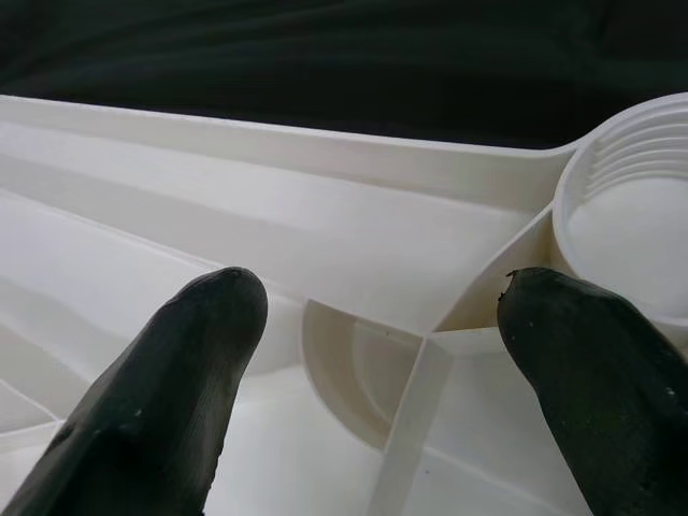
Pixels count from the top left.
does the camera sit more than 3 cm from the surface at (187,402)
Options: Yes | No
Answer: Yes
So is the surface at (367,191) further from the camera than 12 cm, would you say?
Options: Yes | No
Answer: Yes
Camera distance of the surface at (633,395)?
Options: 4.3 cm | 8.5 cm | 11.9 cm | 6.0 cm
Answer: 6.0 cm
